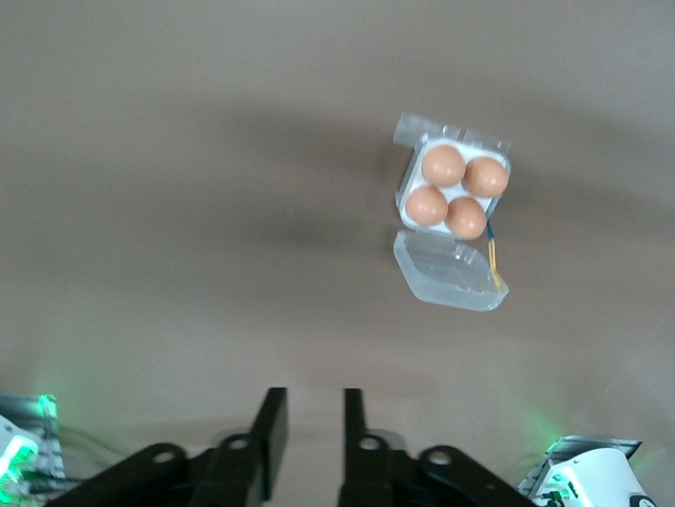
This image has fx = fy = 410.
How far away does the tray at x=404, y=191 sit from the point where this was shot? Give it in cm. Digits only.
43.7
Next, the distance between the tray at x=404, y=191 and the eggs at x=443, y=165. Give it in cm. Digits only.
5.3
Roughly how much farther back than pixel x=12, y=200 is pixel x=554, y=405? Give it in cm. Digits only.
28.9
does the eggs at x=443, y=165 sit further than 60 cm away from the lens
no
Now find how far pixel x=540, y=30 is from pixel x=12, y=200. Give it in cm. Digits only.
55.2
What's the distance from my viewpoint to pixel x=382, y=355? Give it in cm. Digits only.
58.8
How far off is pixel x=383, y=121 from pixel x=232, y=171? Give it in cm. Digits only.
16.4
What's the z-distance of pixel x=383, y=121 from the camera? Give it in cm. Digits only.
41.8
